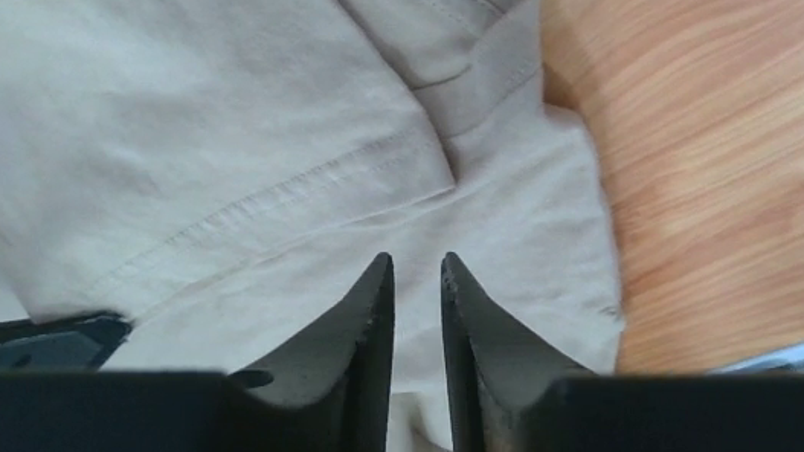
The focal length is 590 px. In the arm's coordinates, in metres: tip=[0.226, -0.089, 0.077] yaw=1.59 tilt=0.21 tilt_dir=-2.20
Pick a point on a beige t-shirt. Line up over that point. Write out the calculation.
Beige t-shirt: pixel (234, 77)
Spot straight below the gripper: (449, 118)
Offset right in the image ≈ -0.072 m
Offset up in the image ≈ 0.010 m
Image right, in the arm's axes = (cos(yaw), sin(yaw)) = (cos(1.59), sin(1.59)) = (-0.019, 1.000)
Image up, in the arm's axes = (-sin(yaw), cos(yaw)) = (-1.000, -0.019)
Move = offset right × image right + offset up × image up = -0.072 × (-0.019, 1.000) + 0.010 × (-1.000, -0.019) = (-0.009, -0.072) m
New position = tip + move = (0.226, -0.089) + (-0.009, -0.072) = (0.217, -0.161) m
Length of the move = √((-0.009)² + (-0.072)²) = 0.073 m
Lined up to begin with (within 0.02 m)? 0.073 ≥ 0.02, so no
